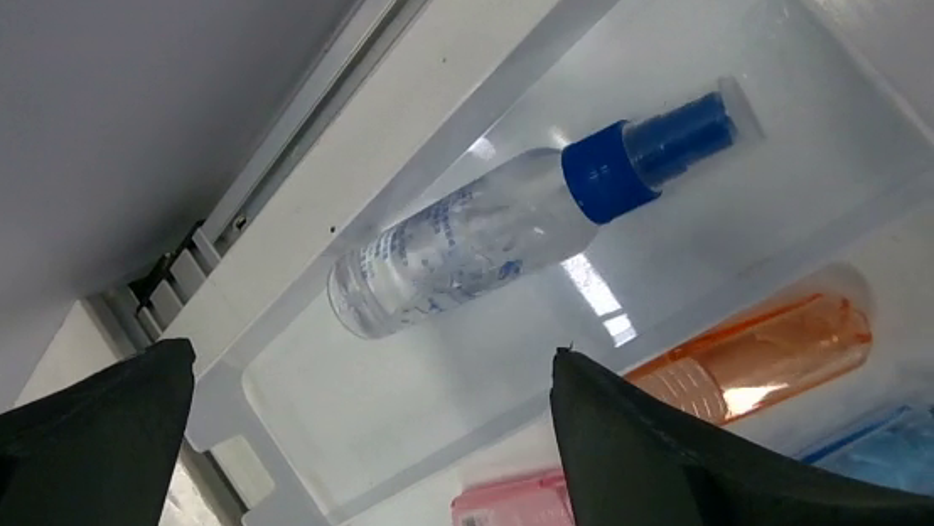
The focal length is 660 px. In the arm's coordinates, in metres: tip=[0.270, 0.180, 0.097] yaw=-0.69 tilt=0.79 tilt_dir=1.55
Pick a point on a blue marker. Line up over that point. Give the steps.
Blue marker: at (885, 440)
Going straight down, the gripper lands at: (495, 285)
Offset right in the picture ≈ 0.104 m
Offset up in the picture ≈ -0.023 m
Picture right, in the arm's axes = (cos(yaw), sin(yaw)) = (cos(-0.69), sin(-0.69)) = (0.771, -0.637)
Picture up, in the arm's axes = (-sin(yaw), cos(yaw)) = (0.637, 0.771)
Move = offset right · picture right + offset up · picture up = 0.104 · (0.771, -0.637) + (-0.023) · (0.637, 0.771) = (0.066, -0.084) m
New position = tip + move = (0.270, 0.180) + (0.066, -0.084) = (0.336, 0.096) m
Length of the move = √(0.066² + (-0.084)²) = 0.107 m
Lined up before moving (within 0.02 m)? 0.107 ≥ 0.02, so no
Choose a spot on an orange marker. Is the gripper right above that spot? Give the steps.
Orange marker: at (749, 354)
Going straight down, the gripper lands at: (495, 285)
Offset right in the picture ≈ 0.072 m
Offset up in the picture ≈ -0.008 m
Picture right, in the arm's axes = (cos(yaw), sin(yaw)) = (cos(-0.69), sin(-0.69)) = (0.771, -0.637)
Picture up, in the arm's axes = (-sin(yaw), cos(yaw)) = (0.637, 0.771)
Move = offset right · picture right + offset up · picture up = 0.072 · (0.771, -0.637) + (-0.008) · (0.637, 0.771) = (0.050, -0.052) m
New position = tip + move = (0.270, 0.180) + (0.050, -0.052) = (0.320, 0.128) m
Length of the move = √(0.050² + (-0.052)²) = 0.072 m
Lined up (within 0.02 m)? 0.072 ≥ 0.02, so no
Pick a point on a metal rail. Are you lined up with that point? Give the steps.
Metal rail: at (344, 63)
Going straight down, the gripper lands at: (495, 285)
Offset right in the picture ≈ -0.070 m
Offset up in the picture ≈ 0.068 m
Picture right, in the arm's axes = (cos(yaw), sin(yaw)) = (cos(-0.69), sin(-0.69)) = (0.771, -0.637)
Picture up, in the arm's axes = (-sin(yaw), cos(yaw)) = (0.637, 0.771)
Move = offset right · picture right + offset up · picture up = -0.070 · (0.771, -0.637) + 0.068 · (0.637, 0.771) = (-0.011, 0.097) m
New position = tip + move = (0.270, 0.180) + (-0.011, 0.097) = (0.259, 0.277) m
Length of the move = √((-0.011)² + 0.097²) = 0.098 m
Lined up (within 0.02 m)? 0.098 ≥ 0.02, so no
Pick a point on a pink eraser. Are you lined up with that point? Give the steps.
Pink eraser: at (513, 518)
Going straight down, the gripper lands at: (495, 285)
Offset right in the picture ≈ 0.009 m
Offset up in the picture ≈ -0.086 m
Picture right, in the arm's axes = (cos(yaw), sin(yaw)) = (cos(-0.69), sin(-0.69)) = (0.771, -0.637)
Picture up, in the arm's axes = (-sin(yaw), cos(yaw)) = (0.637, 0.771)
Move = offset right · picture right + offset up · picture up = 0.009 · (0.771, -0.637) + (-0.086) · (0.637, 0.771) = (-0.048, -0.072) m
New position = tip + move = (0.270, 0.180) + (-0.048, -0.072) = (0.222, 0.108) m
Length of the move = √((-0.048)² + (-0.072)²) = 0.087 m
Lined up (within 0.02 m)? 0.087 ≥ 0.02, so no
